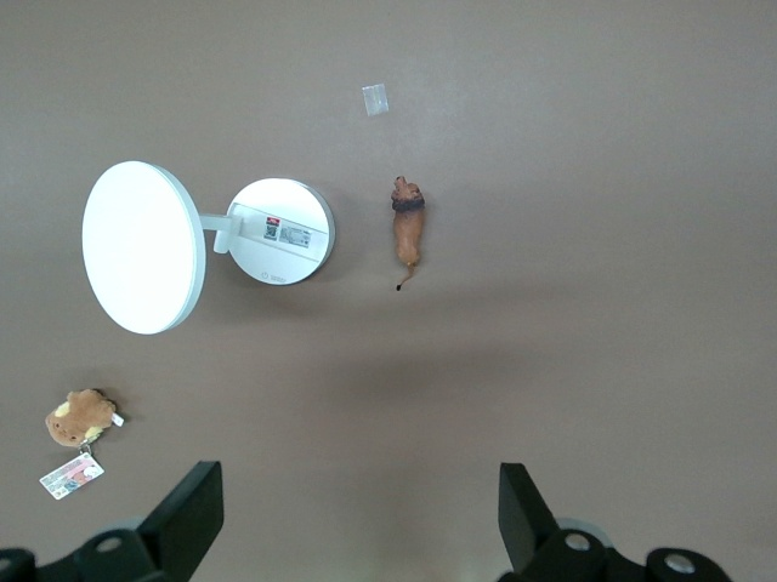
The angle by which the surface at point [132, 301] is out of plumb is 69 degrees.
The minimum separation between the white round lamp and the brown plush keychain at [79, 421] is 0.257 m.
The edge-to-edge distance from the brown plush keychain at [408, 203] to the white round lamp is 0.071 m.
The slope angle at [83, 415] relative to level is 26 degrees.
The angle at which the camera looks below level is 78 degrees.
